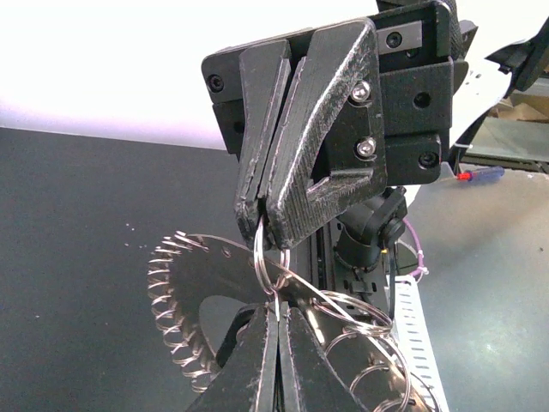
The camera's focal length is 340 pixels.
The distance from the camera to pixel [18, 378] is 35.2 cm.
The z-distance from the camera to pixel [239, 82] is 13.9 cm.
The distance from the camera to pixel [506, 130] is 237.4 cm.
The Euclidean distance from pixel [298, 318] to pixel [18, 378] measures 41.6 cm.
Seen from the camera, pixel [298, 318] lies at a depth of 8.2 cm.
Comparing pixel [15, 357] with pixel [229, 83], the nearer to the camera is pixel [229, 83].
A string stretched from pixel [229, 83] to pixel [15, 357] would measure 41.1 cm.
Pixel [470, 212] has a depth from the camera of 61.6 cm.
